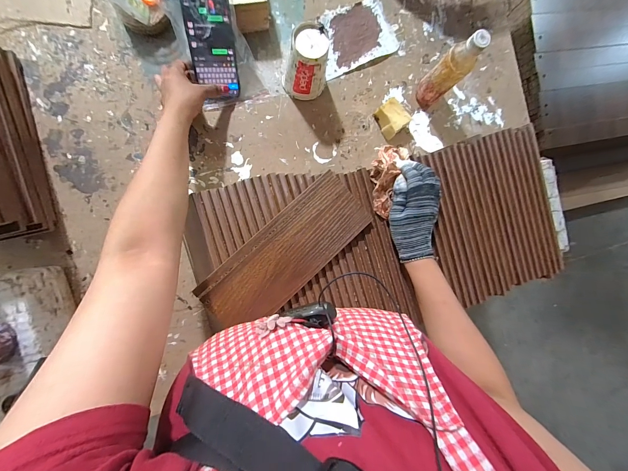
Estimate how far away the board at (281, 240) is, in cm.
43.3
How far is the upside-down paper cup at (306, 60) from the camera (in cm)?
50.0
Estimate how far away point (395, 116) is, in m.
0.545
